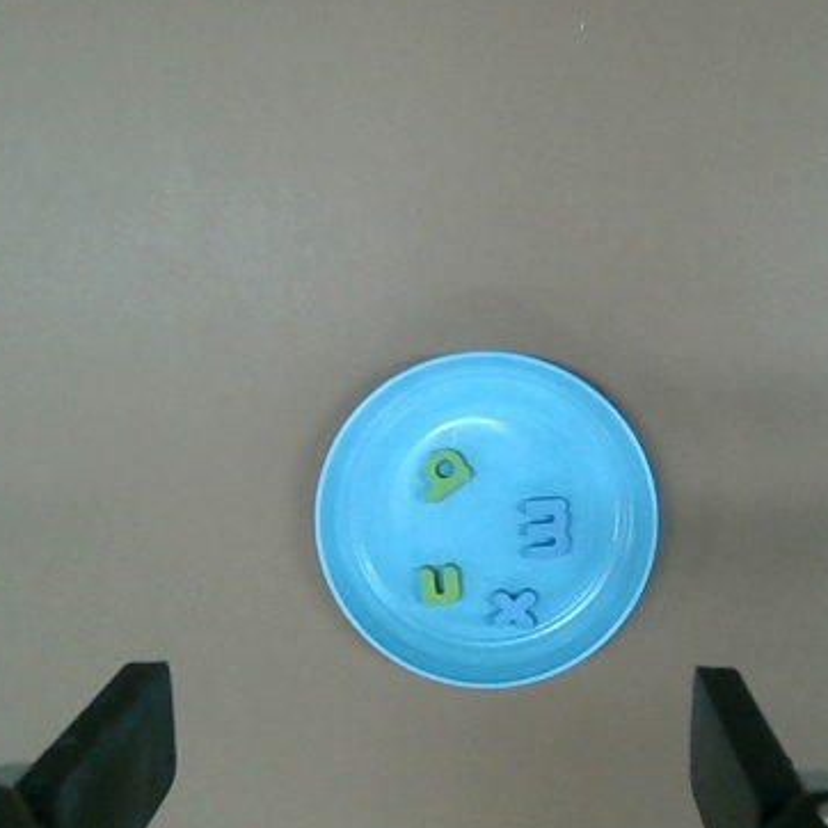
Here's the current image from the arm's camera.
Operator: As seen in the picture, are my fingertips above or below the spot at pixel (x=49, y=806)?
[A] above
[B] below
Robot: A
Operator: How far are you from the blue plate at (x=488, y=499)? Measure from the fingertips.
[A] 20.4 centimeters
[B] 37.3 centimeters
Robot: B
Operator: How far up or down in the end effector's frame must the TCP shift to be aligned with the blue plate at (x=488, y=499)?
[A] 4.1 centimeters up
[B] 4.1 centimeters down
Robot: B
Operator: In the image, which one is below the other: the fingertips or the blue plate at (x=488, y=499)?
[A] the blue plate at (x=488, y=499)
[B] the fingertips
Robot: B
